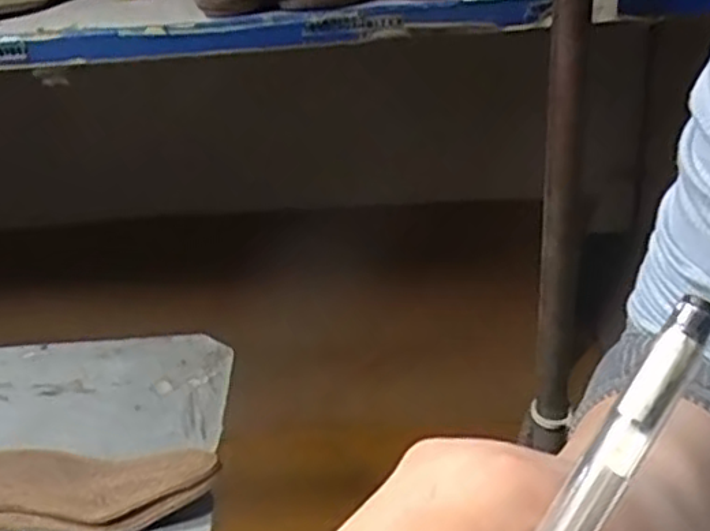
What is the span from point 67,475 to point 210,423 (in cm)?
12.2

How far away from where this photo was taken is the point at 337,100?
1.230 m

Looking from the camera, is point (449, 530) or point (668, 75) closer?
point (449, 530)

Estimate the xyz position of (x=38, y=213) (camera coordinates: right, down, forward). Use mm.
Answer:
(-541, -88, 1269)

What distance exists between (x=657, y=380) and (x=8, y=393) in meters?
0.638

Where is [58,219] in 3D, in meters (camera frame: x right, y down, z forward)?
(-0.516, -0.080, 1.290)

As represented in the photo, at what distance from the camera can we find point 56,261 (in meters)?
1.425

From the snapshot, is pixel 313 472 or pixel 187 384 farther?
pixel 313 472

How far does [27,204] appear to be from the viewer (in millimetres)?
1226

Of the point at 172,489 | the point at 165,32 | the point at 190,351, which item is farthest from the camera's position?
the point at 190,351

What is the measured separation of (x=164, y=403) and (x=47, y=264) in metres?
0.897

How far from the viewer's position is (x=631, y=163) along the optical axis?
3.938 ft

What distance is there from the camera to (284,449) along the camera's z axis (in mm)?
1357

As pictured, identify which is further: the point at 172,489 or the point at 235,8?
the point at 235,8

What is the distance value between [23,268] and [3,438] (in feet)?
2.935

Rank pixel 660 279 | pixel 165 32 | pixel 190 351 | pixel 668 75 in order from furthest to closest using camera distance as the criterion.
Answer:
pixel 668 75 > pixel 190 351 > pixel 165 32 > pixel 660 279

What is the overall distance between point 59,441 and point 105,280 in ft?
3.069

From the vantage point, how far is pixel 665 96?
114.3 centimetres

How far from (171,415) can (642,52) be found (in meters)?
0.861

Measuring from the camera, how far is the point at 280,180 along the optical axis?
128.0 cm

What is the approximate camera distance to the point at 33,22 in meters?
0.746

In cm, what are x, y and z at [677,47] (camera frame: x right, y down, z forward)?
(46.1, -31.4, 112.6)

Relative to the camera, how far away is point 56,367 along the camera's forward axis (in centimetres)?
69.5
